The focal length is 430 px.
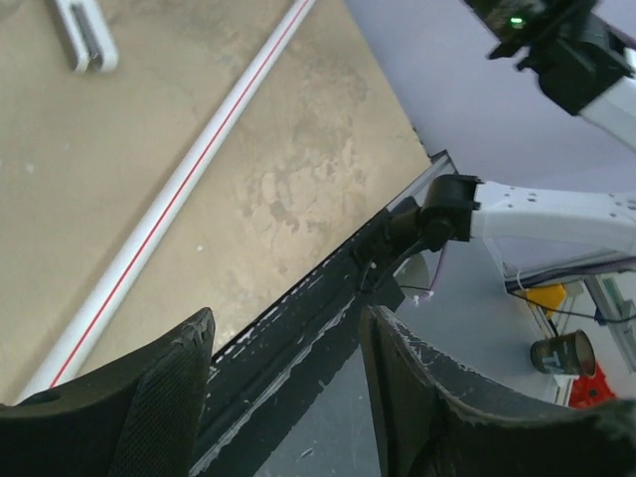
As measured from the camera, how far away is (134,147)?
430mm

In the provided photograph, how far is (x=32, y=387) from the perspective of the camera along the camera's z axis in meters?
0.307

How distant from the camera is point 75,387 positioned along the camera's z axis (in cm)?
7.6

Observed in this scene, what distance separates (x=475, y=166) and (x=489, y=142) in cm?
5.4

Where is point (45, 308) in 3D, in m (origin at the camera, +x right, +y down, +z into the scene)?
(-0.219, 0.056, 0.339)

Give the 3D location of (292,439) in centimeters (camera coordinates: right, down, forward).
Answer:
(-2.7, 21.2, 44.5)

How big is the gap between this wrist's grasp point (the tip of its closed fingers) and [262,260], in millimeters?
350

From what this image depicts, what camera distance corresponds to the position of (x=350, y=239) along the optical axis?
60.1 cm

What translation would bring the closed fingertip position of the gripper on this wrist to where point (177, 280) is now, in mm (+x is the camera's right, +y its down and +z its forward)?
(-131, 15, 271)

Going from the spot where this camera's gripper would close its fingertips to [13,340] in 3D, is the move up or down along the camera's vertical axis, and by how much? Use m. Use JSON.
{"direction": "down", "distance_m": 0.051}

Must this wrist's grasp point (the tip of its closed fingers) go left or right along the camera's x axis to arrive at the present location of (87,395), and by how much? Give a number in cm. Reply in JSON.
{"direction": "left", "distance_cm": 3.0}

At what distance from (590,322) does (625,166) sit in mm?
669

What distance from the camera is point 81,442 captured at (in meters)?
0.057

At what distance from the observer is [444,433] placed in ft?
0.210

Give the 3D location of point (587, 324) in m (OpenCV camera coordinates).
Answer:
(0.746, 0.238, 1.167)

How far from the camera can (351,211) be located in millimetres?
623

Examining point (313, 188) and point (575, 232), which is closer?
point (575, 232)

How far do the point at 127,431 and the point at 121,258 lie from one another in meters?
0.339

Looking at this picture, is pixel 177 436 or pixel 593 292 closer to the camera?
pixel 177 436

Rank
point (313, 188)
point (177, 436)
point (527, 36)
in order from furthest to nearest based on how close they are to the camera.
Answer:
point (313, 188) > point (527, 36) > point (177, 436)

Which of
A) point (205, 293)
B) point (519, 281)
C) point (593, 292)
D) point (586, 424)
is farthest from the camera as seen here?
point (593, 292)

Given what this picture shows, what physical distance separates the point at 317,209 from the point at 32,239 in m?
0.331

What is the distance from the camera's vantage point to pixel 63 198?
37.1cm

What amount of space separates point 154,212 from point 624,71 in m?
0.435

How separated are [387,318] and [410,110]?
2.596 feet

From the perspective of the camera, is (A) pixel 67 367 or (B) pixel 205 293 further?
(B) pixel 205 293

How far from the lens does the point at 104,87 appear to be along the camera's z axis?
426 mm
